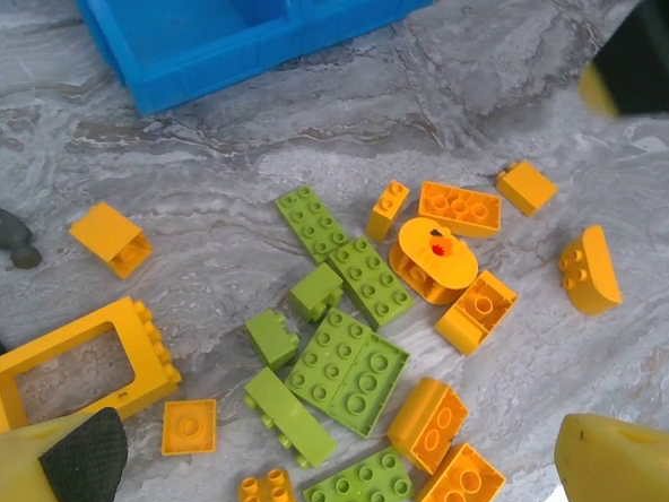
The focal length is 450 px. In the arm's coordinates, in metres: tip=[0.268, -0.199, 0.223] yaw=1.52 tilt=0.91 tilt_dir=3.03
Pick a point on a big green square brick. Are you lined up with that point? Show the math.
Big green square brick: pixel (345, 368)
Spot straight below the gripper: (312, 473)
Offset right in the image ~ 0.019 m
Offset up in the image ~ 0.063 m
Image right, in the arm's axes = (cos(yaw), sin(yaw)) = (cos(1.52), sin(1.52)) = (0.051, 0.999)
Image up, in the arm's axes = (-sin(yaw), cos(yaw)) = (-0.999, 0.051)
Move = offset right * image right + offset up * image up = 0.019 * (0.051, 0.999) + 0.063 * (-0.999, 0.051) = (-0.062, 0.022) m
New position = tip + move = (0.268, -0.199) + (-0.062, 0.022) = (0.206, -0.177) m
Distance to move = sqrt((-0.062)**2 + 0.022**2) = 0.066 m
Lined up (within 0.02 m)? 0.066 >= 0.02, so no
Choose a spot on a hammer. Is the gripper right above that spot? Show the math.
Hammer: pixel (2, 239)
Spot straight below the gripper: (312, 473)
Offset right in the image ~ -0.224 m
Offset up in the image ~ 0.149 m
Image right, in the arm's axes = (cos(yaw), sin(yaw)) = (cos(1.52), sin(1.52)) = (0.051, 0.999)
Image up, in the arm's axes = (-sin(yaw), cos(yaw)) = (-0.999, 0.051)
Move = offset right * image right + offset up * image up = -0.224 * (0.051, 0.999) + 0.149 * (-0.999, 0.051) = (-0.160, -0.216) m
New position = tip + move = (0.268, -0.199) + (-0.160, -0.216) = (0.108, -0.415) m
Distance to move = sqrt((-0.160)**2 + (-0.216)**2) = 0.269 m
Lined up (within 0.02 m)? 0.269 >= 0.02, so no
